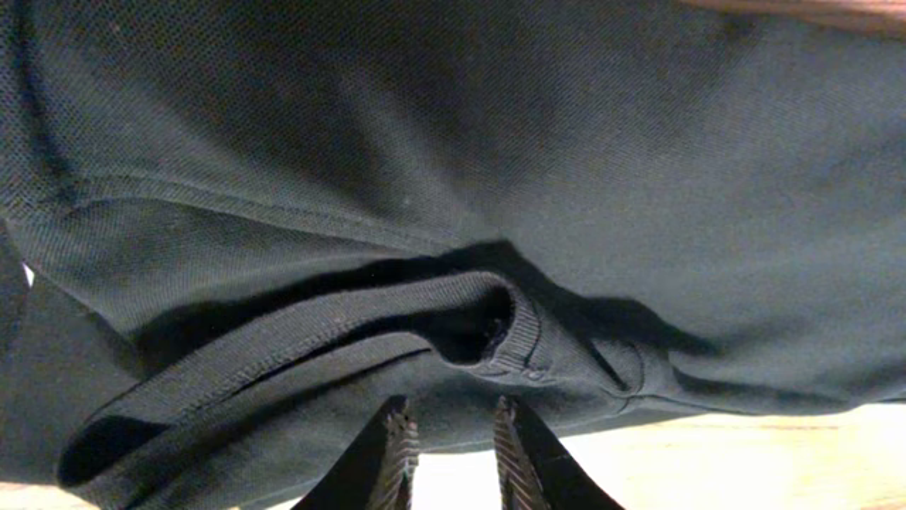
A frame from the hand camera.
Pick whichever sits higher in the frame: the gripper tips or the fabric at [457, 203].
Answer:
the fabric at [457, 203]
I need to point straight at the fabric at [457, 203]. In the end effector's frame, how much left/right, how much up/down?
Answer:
0.1 centimeters right, 3.0 centimeters up
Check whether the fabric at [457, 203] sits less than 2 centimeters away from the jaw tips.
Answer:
no
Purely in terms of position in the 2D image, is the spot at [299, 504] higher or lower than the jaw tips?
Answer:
lower
